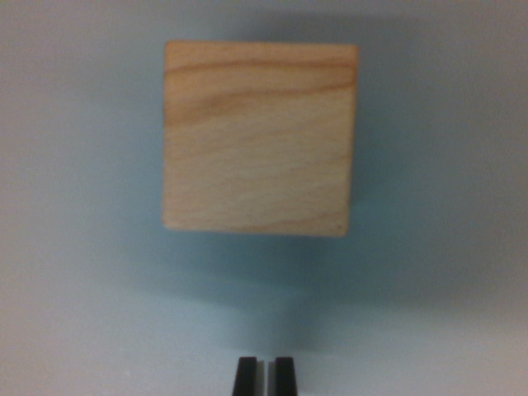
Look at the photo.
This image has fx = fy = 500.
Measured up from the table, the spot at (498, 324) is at 0 centimetres.
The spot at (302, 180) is 4 centimetres above the table.
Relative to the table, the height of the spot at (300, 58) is 4 centimetres.
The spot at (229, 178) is 4 centimetres above the table.
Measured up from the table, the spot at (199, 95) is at 4 centimetres.
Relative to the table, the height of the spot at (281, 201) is 4 centimetres.
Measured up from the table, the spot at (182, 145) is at 4 centimetres.
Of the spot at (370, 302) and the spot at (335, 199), the spot at (370, 302) is lower.
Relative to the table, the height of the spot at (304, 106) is 4 centimetres.
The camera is 16 centimetres above the table.
